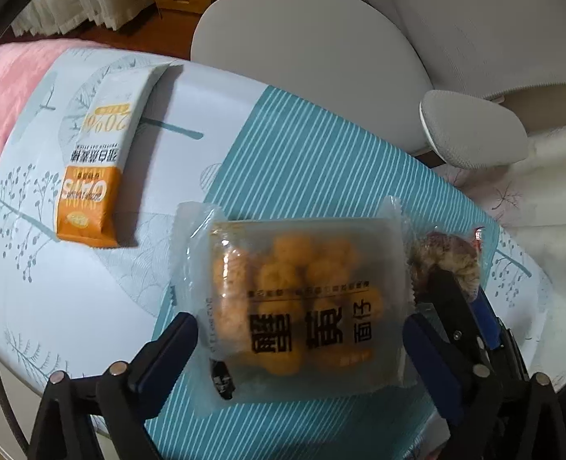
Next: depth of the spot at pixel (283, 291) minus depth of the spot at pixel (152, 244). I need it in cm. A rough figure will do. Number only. -3
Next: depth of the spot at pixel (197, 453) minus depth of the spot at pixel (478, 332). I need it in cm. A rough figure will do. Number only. 3
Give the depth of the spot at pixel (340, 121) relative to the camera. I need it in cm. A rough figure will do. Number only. 15
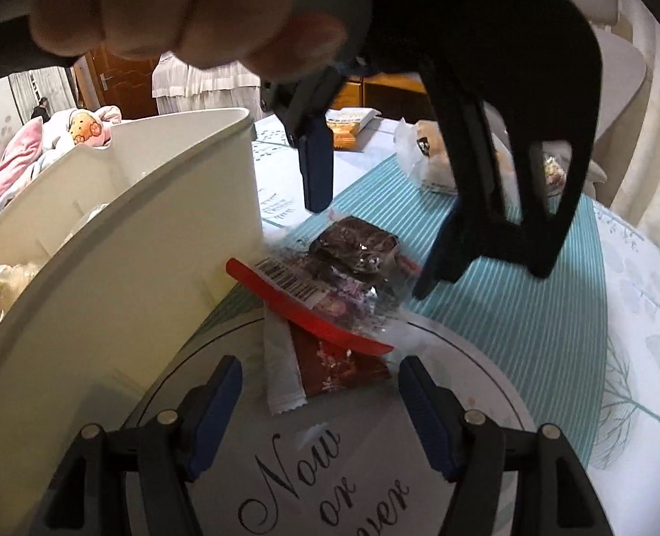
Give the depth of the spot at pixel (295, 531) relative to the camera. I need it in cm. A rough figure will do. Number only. 8
